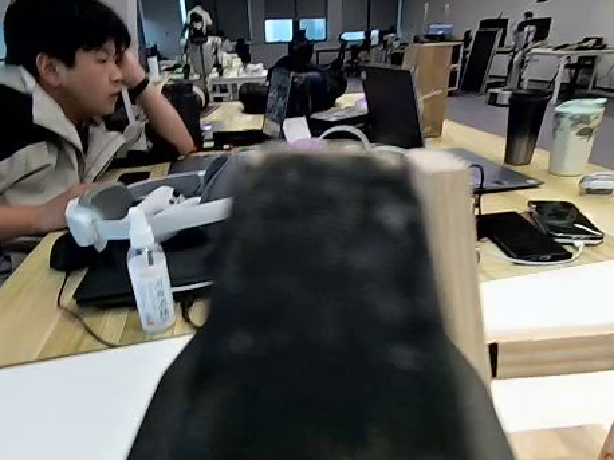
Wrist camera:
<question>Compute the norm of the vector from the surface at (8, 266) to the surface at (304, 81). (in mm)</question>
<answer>790 mm.</answer>
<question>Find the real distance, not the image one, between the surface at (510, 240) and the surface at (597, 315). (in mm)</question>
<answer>193 mm.</answer>
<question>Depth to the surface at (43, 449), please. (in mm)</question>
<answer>324 mm.</answer>
